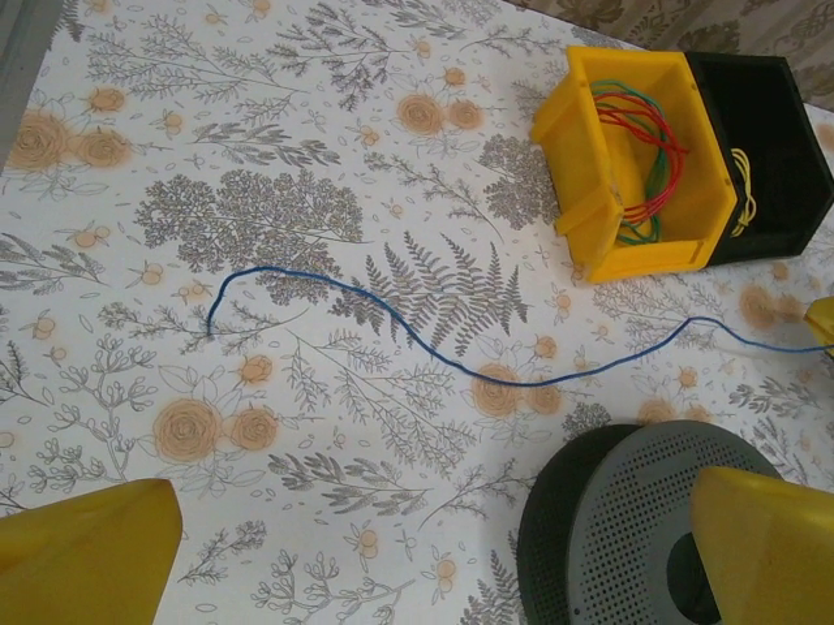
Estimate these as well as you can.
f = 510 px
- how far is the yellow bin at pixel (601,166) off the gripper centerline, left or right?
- The horizontal offset in the image from the tool tip to the yellow bin at pixel (601,166) is 12.9 cm right.
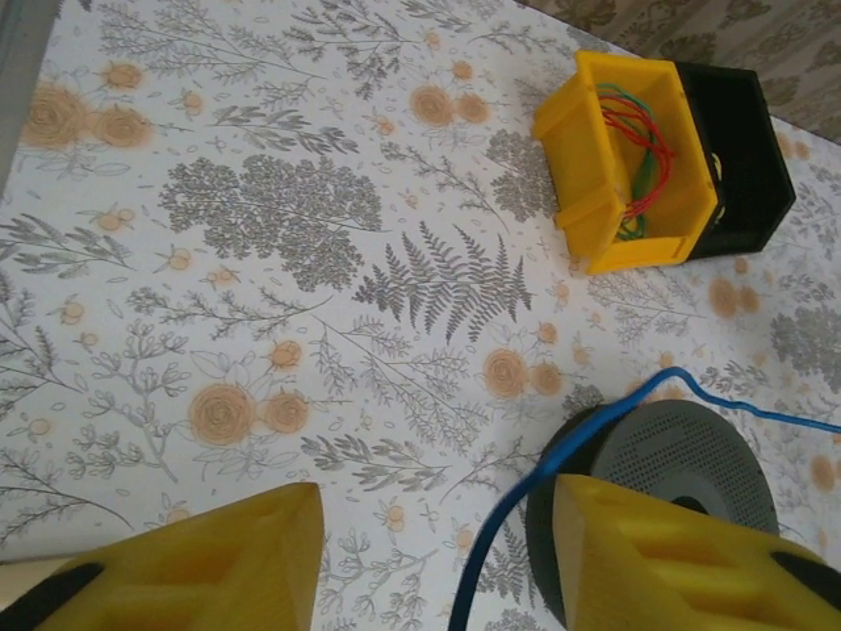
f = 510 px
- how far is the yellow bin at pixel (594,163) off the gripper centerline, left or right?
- The horizontal offset in the image from the tool tip to the yellow bin at pixel (594,163) is 13.7 cm right.
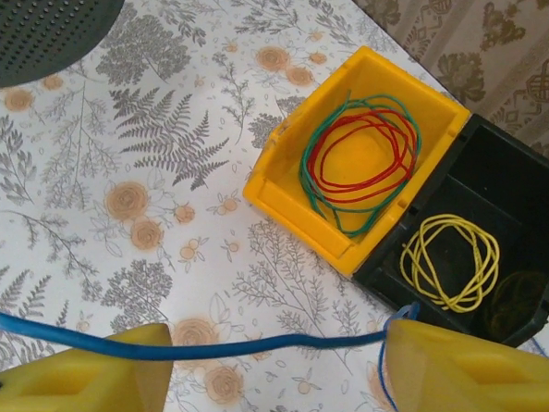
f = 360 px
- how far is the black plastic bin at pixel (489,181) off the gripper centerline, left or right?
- The horizontal offset in the image from the tool tip to the black plastic bin at pixel (489,181) is 21.3 cm right.
